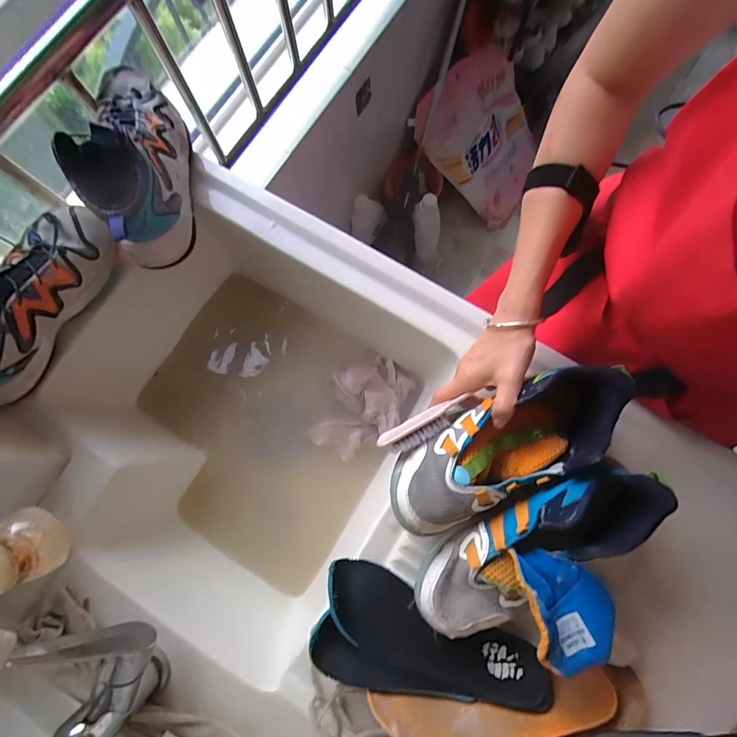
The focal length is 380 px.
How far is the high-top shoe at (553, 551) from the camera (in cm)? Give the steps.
Opposite edges: (650, 474), (561, 675)
True span across the line of sight ≈ 19.1 cm
Apparent span = √((650 − 561)² + (675 − 474)²) = 220 px
Depth = focal length × true span ÷ apparent span = 380 × 19.1 ÷ 220 = 33.0 cm
